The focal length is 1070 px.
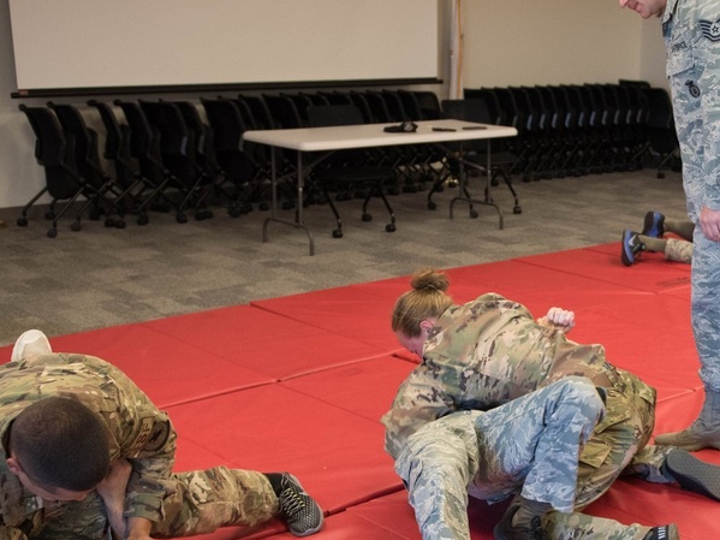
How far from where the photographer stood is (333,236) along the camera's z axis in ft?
26.2

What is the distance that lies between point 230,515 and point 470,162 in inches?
250

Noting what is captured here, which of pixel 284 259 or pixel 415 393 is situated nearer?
pixel 415 393

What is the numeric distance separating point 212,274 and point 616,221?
11.4ft

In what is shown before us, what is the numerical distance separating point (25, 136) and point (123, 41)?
109 centimetres

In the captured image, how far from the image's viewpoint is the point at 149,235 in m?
8.11

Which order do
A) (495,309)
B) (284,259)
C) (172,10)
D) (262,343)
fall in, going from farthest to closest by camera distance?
(172,10) > (284,259) > (262,343) > (495,309)

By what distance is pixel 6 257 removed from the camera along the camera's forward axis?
290 inches

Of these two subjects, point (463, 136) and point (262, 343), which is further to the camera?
point (463, 136)

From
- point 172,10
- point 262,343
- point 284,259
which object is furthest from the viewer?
point 172,10

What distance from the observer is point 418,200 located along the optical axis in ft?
32.2

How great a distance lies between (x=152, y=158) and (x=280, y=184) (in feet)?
5.22

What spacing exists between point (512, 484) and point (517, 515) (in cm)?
14

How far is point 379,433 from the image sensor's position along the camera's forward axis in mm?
3989

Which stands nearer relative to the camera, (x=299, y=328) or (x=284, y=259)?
(x=299, y=328)

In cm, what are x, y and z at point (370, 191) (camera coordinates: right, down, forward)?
(9, -65, 894)

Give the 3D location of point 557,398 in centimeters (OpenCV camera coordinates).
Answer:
(52, 34, 280)

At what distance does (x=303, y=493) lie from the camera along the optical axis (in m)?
3.27

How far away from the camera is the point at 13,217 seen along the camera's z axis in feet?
28.6

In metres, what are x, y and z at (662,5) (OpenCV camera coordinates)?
(0.95, -0.83, 3.44)

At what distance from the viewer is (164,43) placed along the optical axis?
8910mm

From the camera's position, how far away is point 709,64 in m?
3.28

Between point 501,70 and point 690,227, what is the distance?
16.2ft
